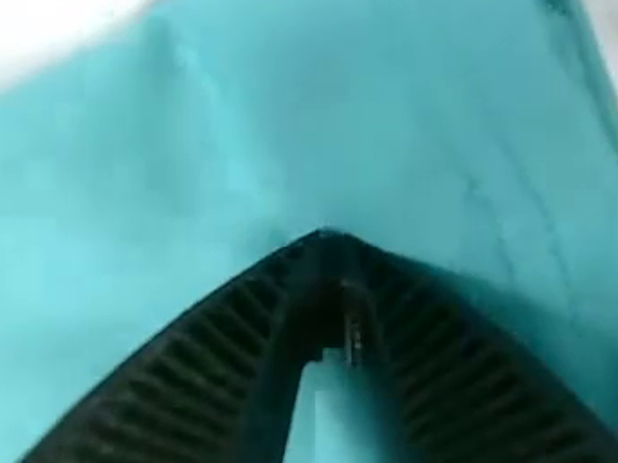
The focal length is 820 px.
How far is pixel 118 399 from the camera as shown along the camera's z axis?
99mm

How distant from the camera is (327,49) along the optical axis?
119 mm

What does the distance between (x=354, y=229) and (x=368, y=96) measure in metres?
0.021

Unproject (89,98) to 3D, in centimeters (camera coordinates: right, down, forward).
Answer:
(-3.4, -2.1, 12.9)

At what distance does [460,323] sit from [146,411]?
41 millimetres

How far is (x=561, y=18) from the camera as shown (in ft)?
0.366

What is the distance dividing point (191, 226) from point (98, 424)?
0.045 meters

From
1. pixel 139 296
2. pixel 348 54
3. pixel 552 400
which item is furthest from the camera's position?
pixel 139 296

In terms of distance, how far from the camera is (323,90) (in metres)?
0.121

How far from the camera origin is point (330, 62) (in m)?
0.119

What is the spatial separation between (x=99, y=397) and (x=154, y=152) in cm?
4.5

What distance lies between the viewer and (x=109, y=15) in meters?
0.131

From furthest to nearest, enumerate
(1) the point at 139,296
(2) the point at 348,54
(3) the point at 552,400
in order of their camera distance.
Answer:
(1) the point at 139,296 → (2) the point at 348,54 → (3) the point at 552,400

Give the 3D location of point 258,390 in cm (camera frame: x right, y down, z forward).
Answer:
(-0.6, 1.9, 10.1)

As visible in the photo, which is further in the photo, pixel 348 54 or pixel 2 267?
pixel 2 267

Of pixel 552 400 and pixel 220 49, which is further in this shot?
pixel 220 49

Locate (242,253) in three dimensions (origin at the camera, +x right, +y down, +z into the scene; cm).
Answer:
(-1.1, 0.3, 13.4)

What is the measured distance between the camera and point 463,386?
9.9 cm

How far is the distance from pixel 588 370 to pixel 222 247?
0.060 metres

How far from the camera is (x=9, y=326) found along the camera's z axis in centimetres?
14.3

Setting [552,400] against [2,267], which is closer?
[552,400]

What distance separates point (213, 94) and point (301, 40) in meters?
0.017

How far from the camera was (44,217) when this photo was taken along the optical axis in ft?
0.449
